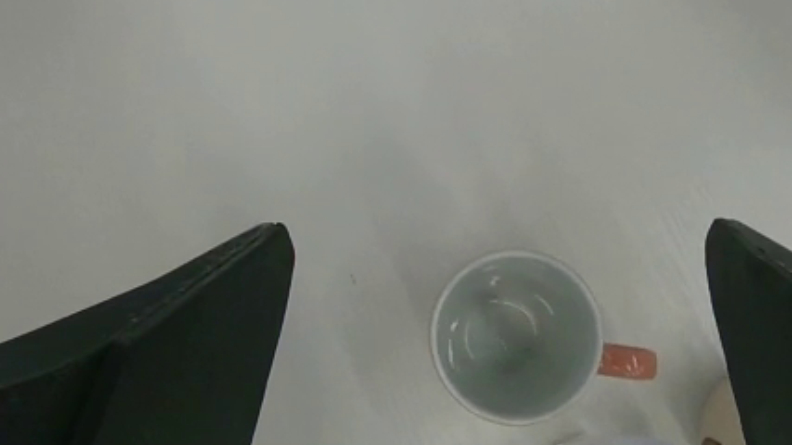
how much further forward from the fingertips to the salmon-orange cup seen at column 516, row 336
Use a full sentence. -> The forward offset of the salmon-orange cup seen at column 516, row 336 from the gripper's fingertips along the gripper's pointing direction is 8 cm.
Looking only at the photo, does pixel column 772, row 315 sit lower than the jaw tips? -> Yes.
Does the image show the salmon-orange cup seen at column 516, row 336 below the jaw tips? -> Yes.
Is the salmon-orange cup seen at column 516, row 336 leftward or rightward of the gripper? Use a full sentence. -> In the photo, the salmon-orange cup seen at column 516, row 336 is found to the right of the gripper.
